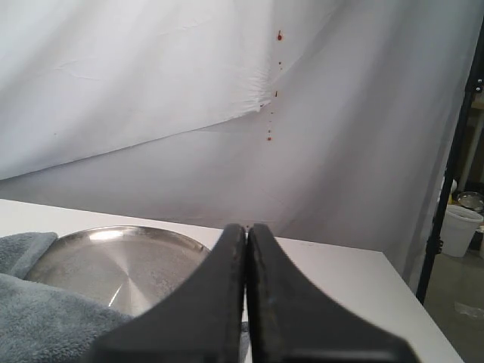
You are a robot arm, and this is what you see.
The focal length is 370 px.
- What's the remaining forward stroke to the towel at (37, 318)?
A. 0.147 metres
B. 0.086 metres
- A
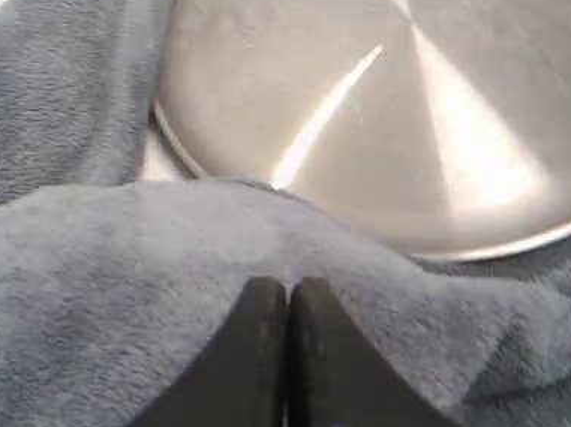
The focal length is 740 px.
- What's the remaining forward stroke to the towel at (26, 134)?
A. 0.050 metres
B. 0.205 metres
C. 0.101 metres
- B
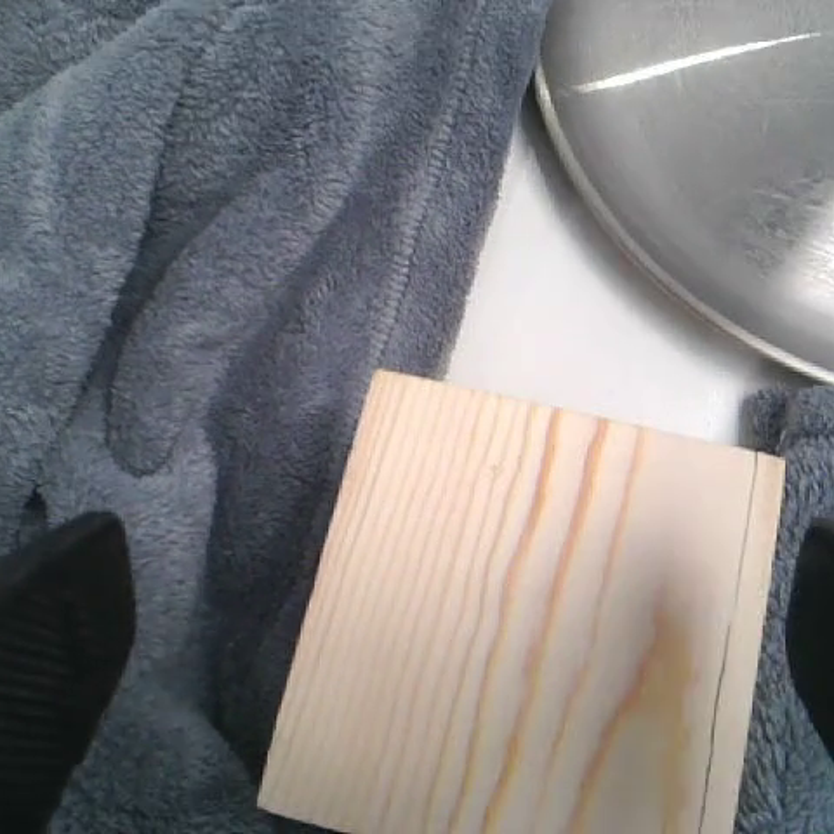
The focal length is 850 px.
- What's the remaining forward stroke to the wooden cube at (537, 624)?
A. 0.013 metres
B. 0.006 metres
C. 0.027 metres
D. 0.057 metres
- C
